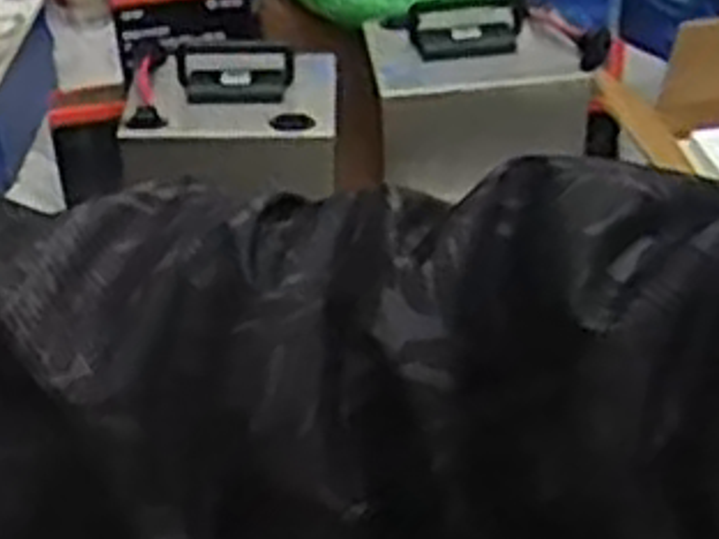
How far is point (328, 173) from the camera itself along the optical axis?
51.56 inches

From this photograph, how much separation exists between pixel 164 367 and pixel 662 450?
0.12m

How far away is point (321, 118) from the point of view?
4.149ft

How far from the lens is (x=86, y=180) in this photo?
1.65 meters

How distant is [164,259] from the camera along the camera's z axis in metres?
0.34

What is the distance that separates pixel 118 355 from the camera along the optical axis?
33.0 centimetres

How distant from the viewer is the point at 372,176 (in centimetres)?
137.2

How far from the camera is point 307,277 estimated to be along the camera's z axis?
334 millimetres

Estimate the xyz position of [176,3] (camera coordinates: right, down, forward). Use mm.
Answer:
(-223, -324, 1545)

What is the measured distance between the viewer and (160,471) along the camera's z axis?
1.085 feet

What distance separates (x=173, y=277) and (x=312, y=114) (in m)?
0.95

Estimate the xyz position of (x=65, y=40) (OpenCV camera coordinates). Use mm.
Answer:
(-483, -378, 2072)

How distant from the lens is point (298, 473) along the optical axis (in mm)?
325

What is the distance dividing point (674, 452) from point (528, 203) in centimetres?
8.0

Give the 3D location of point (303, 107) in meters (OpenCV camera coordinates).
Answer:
(-0.057, -0.162, 1.277)

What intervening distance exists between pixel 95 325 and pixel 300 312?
56mm
